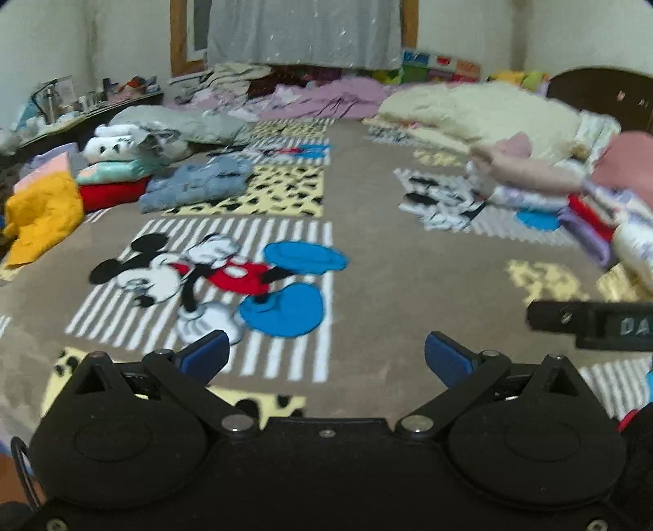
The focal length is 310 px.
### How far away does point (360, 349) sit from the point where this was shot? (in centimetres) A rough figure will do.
29 centimetres

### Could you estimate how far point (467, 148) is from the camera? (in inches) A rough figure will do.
35 inches

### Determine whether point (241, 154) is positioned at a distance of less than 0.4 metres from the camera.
nope

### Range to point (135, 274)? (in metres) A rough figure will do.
0.37 metres

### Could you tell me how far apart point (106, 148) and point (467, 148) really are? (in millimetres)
1030 millimetres

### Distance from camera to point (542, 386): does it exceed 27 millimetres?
yep

